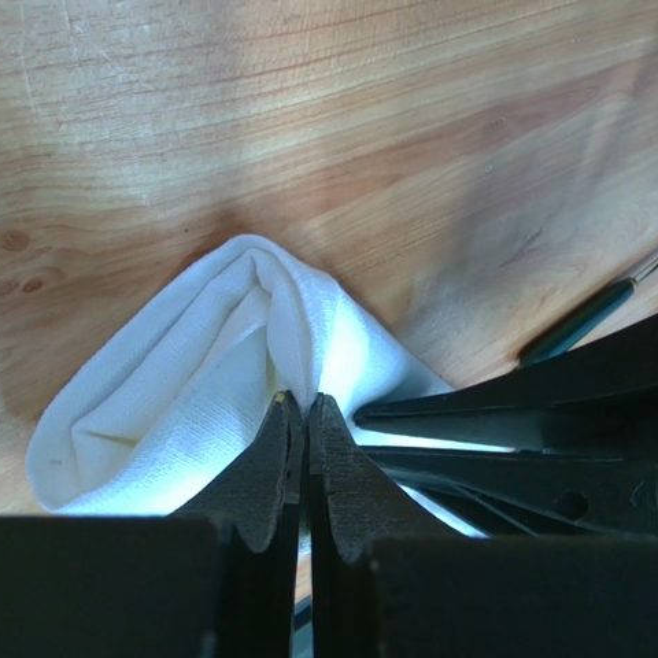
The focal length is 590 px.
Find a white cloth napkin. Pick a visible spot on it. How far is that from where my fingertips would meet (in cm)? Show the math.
Where the fingertips would meet: at (306, 407), depth ≈ 14.9 cm
White cloth napkin: at (254, 328), depth ≈ 14.9 cm
Ahead = object depth − fingertip depth = 14.9 − 14.9 = 0.0 cm
Right of the fingertips ≈ -1.3 cm
Down from the fingertips ≈ -2.0 cm
Straight-line distance = √(ahead² + right² + down²) = √(0.0² + (-1.3)² + (-2.0)²) = 2.4 cm
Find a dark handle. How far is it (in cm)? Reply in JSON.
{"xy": [566, 332], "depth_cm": 31.1}
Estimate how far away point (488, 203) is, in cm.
20.8
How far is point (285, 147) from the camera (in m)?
0.14
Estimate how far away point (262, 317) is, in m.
0.15
